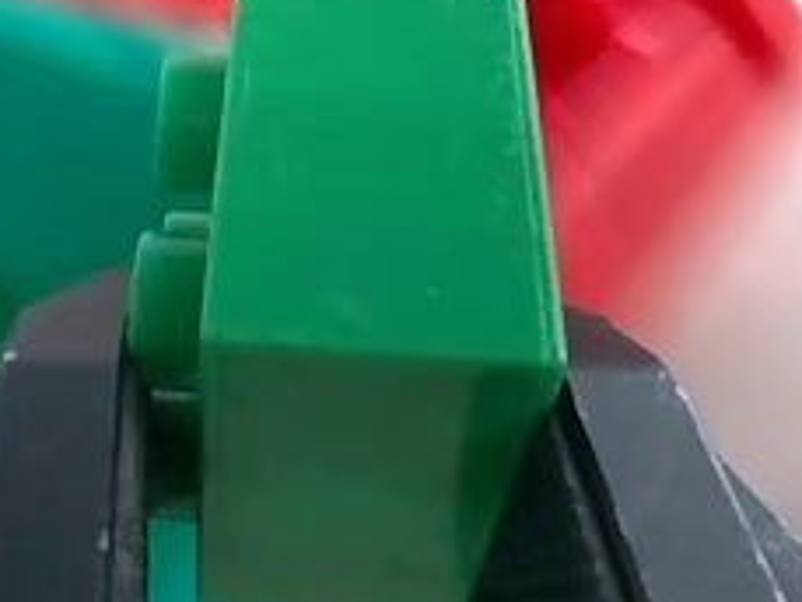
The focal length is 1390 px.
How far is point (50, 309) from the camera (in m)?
0.085
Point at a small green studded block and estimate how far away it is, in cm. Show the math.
Location: (369, 285)
Endpoints: (132, 282), (562, 309)
Size in the image = sqrt((562 - 132)^2 + (309 - 282)^2) = 431 px
Real size: about 2.5 cm
Depth = focal length * real size / size in the image = 1390 * 2.5 / 431 = 8.1 cm
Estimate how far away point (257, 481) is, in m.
0.082
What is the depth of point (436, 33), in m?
0.091
